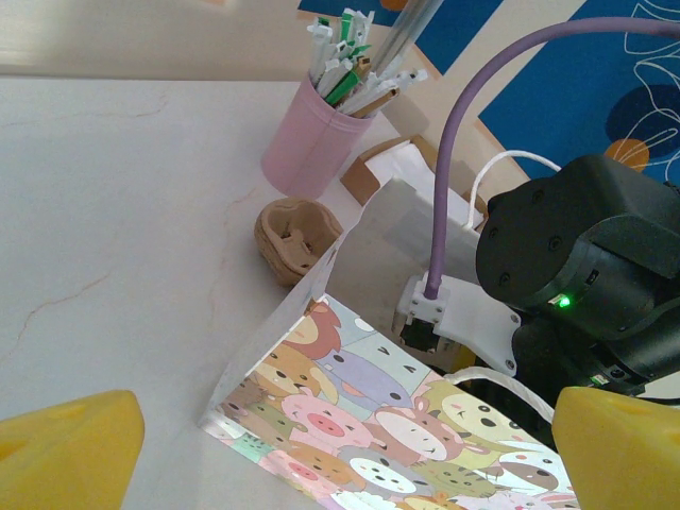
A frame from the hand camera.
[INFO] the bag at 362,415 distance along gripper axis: 11.2 cm
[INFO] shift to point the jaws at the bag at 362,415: 1.1 cm to the right and 12.2 cm down
